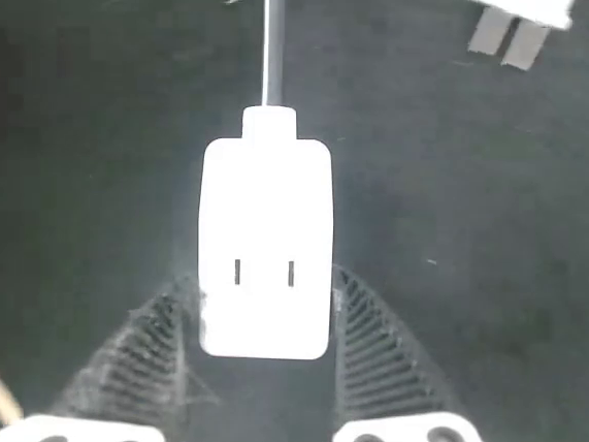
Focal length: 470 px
Distance from camera: which is greater, the surface at (359, 329) or the surface at (263, 381)? -> The surface at (263, 381).
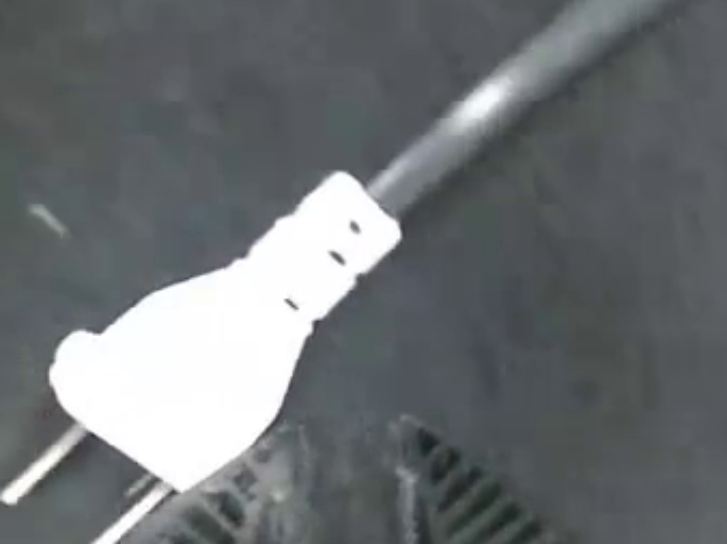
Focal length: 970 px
Distance from camera: which is greater, the surface at (22, 61) or the surface at (702, 39)? -> The surface at (702, 39).
